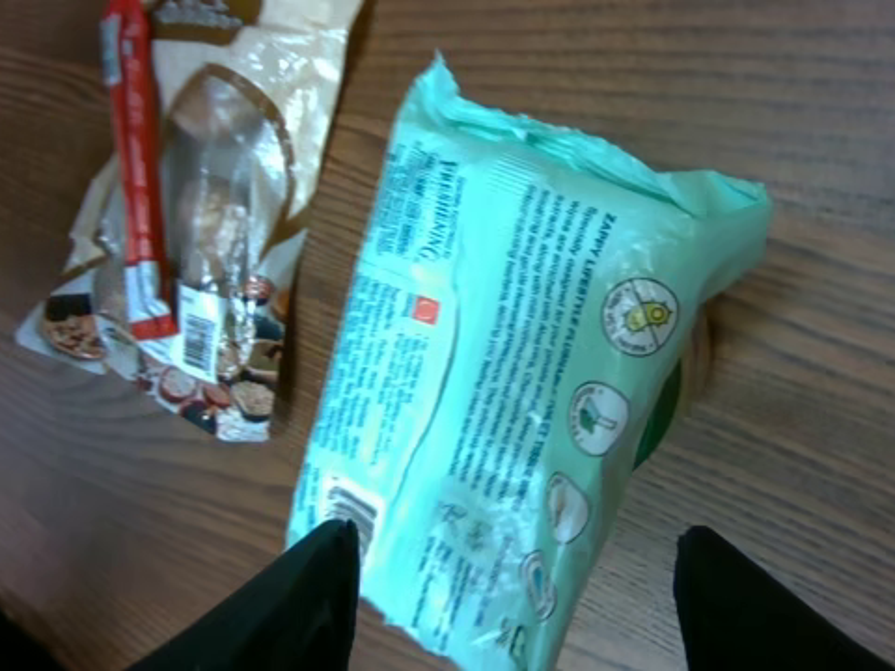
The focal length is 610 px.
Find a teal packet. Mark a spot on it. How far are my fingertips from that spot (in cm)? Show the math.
Where the fingertips would meet: at (521, 555), depth ~ 9.5 cm
Teal packet: at (550, 252), depth ~ 10.4 cm
Forward = object depth - fingertip depth = 10.4 - 9.5 = 0.9 cm
Right of the fingertips ~ 0.5 cm
Down from the fingertips ~ -4.9 cm
Total distance = sqrt(forward**2 + right**2 + down**2) = sqrt(0.9**2 + 0.5**2 + (-4.9)**2) = 5.0 cm
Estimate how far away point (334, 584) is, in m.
0.08
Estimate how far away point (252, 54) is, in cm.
24.6
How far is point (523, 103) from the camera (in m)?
0.22
